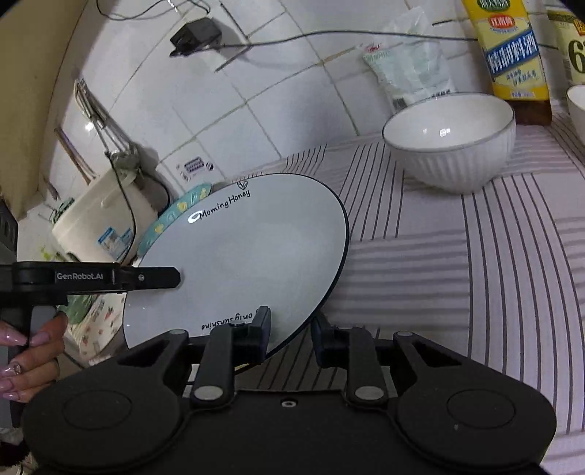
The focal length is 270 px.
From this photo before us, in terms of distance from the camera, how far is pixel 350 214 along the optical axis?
9.75 inches

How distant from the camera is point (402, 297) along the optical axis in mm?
158

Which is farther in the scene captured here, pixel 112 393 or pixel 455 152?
pixel 455 152

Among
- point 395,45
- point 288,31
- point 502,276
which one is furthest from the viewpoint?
point 288,31

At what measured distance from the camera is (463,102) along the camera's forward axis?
18.4 cm

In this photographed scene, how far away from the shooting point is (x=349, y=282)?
0.190 meters

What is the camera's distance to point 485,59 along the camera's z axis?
0.585 ft

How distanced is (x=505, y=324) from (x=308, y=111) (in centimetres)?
38.4

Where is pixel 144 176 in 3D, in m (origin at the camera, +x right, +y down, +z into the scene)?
(-0.376, -0.203, 0.622)

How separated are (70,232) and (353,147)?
583 mm

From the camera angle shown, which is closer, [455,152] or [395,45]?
[455,152]

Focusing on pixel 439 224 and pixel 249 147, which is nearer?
pixel 439 224

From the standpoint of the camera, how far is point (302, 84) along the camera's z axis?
1.144ft

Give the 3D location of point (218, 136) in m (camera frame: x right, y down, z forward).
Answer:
(-0.136, -0.225, 0.478)

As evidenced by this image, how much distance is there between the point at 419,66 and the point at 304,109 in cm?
19.7

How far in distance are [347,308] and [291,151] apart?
13.75 inches

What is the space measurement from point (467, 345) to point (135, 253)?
64.5cm

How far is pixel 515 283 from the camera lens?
117 millimetres

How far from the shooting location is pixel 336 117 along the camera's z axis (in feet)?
1.217

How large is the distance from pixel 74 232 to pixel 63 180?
742 mm

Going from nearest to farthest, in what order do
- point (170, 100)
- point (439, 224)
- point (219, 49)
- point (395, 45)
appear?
1. point (439, 224)
2. point (395, 45)
3. point (219, 49)
4. point (170, 100)

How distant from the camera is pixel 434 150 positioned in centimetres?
14.9

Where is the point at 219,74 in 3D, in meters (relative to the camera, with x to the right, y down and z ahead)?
(-0.117, -0.298, 0.373)
